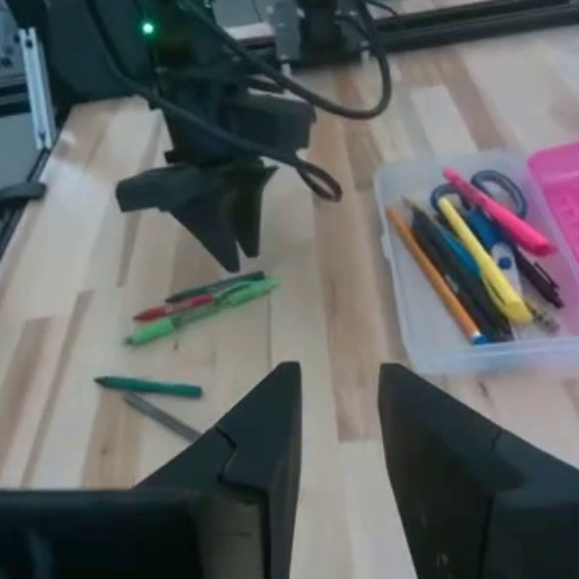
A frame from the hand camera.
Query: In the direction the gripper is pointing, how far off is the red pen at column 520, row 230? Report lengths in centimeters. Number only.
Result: 29.8
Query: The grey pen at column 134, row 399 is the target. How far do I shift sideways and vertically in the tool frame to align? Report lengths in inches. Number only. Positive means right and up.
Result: (-5.0, -6.0)
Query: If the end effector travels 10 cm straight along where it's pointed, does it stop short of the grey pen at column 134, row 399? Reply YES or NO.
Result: YES
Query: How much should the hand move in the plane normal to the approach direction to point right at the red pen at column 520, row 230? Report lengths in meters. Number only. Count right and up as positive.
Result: (+0.165, -0.039)
